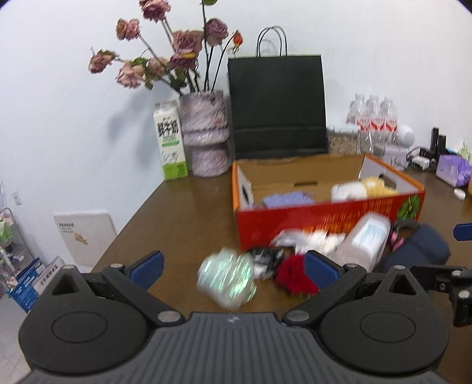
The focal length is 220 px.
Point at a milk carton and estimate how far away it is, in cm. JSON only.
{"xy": [170, 141], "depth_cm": 61.3}
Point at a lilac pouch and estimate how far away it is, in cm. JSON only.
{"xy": [287, 198], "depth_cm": 43.6}
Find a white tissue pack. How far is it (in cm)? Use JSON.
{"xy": [364, 242], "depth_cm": 20.1}
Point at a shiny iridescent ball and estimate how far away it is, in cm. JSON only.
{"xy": [227, 277], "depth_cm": 21.4}
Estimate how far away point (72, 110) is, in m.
0.669
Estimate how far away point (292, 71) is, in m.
0.501
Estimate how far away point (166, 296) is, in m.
0.250
